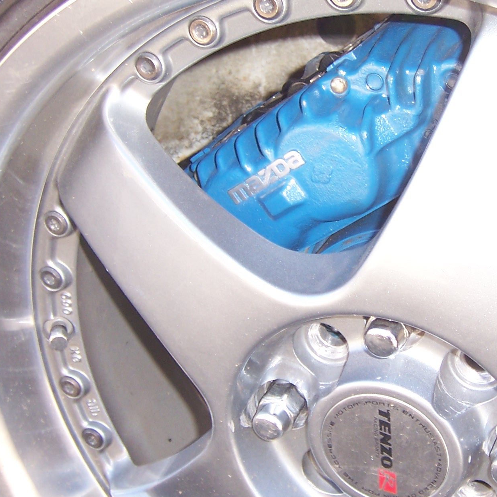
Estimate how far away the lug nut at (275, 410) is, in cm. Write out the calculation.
Endpoints: (295, 386), (259, 437)
True size ~ 3.1 cm
Size in the image = sqrt((295 - 259)**2 + (437 - 386)**2) = 62 px
Focal length ~ 1070 px
Distance = focal length * true size / size in the image = 1070 * 3.1 / 62 = 53.5 cm
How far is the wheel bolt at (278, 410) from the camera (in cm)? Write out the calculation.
Endpoints: (294, 385), (259, 437)
True size ~ 3.1 cm
Size in the image = sqrt((294 - 259)**2 + (437 - 385)**2) = 63 px
Distance = focal length * true size / size in the image = 1070 * 3.1 / 63 = 52.7 cm
